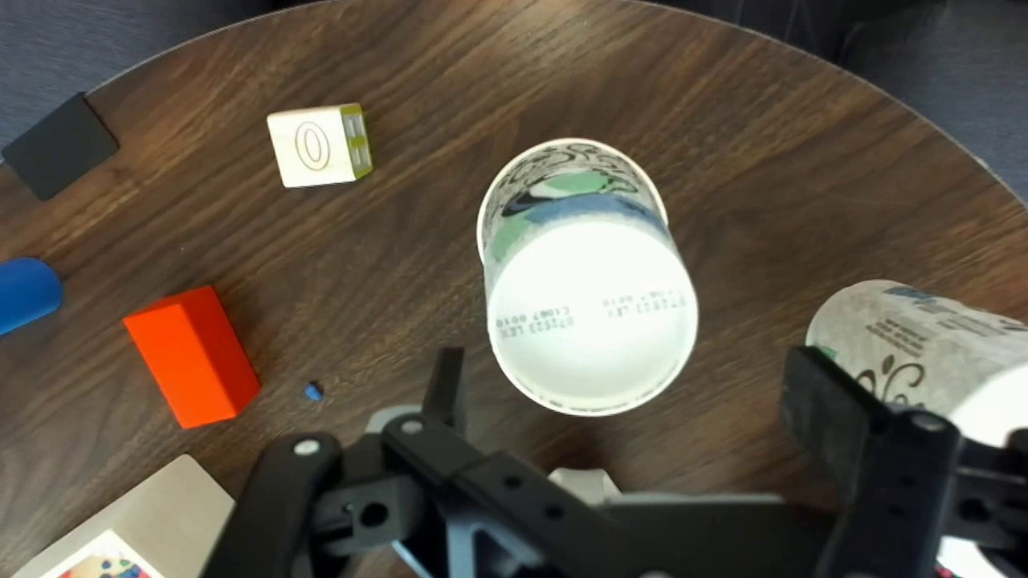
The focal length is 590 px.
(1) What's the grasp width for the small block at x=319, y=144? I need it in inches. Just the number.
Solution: 1.5
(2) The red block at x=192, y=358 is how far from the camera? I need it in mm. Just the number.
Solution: 271
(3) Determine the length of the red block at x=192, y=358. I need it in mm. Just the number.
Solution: 63
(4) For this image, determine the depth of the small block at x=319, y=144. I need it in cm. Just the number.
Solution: 23.9
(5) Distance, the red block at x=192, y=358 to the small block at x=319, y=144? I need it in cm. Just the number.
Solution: 11.8
